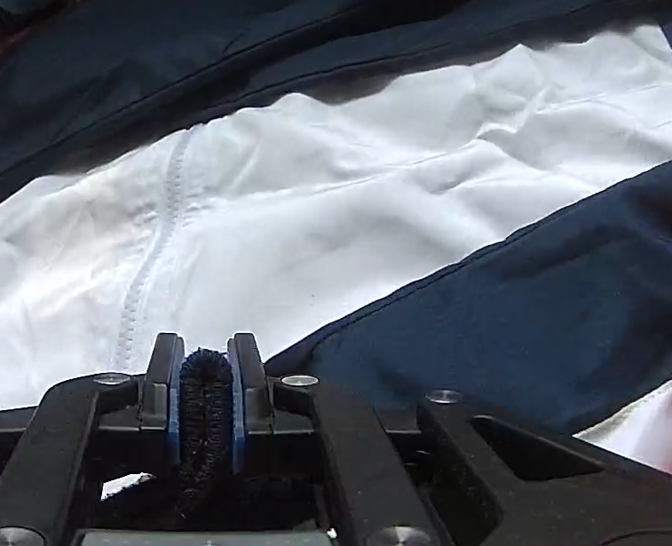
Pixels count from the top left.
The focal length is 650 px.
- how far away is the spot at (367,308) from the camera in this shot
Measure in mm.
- 180 millimeters
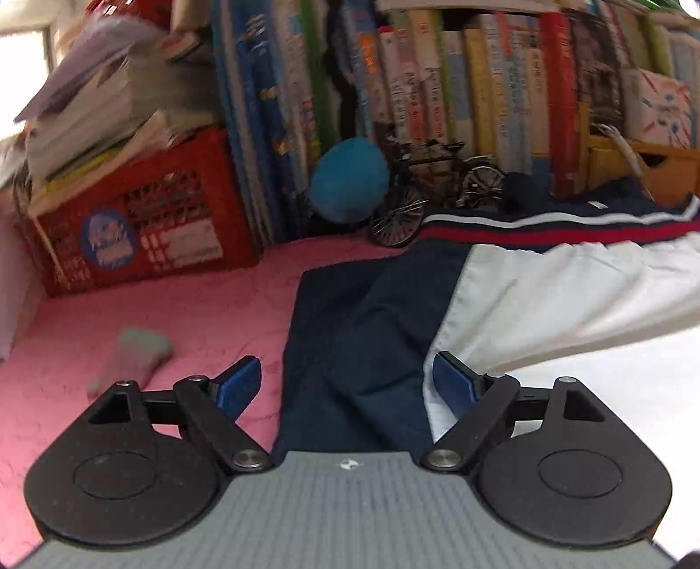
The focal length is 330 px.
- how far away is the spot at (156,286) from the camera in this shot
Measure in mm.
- 302 millimeters
